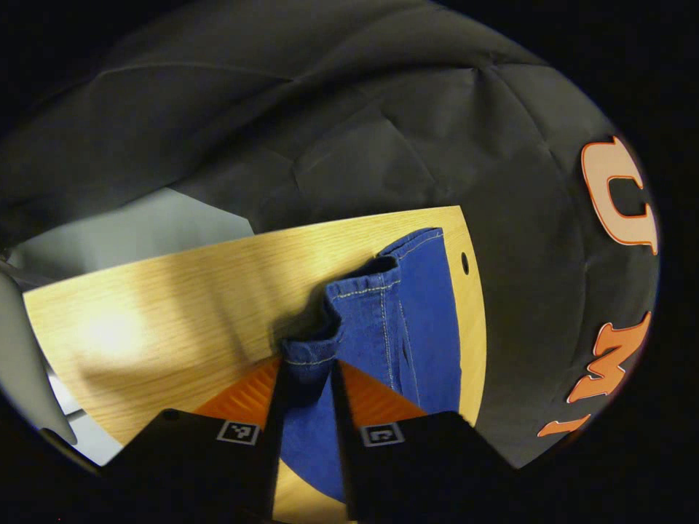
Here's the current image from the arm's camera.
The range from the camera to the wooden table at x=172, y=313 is 93 mm.
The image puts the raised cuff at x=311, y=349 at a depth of 126 mm.
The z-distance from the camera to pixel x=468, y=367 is 487 mm.
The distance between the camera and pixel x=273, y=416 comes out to 71 mm.
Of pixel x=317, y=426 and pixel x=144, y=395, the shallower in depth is pixel x=144, y=395.
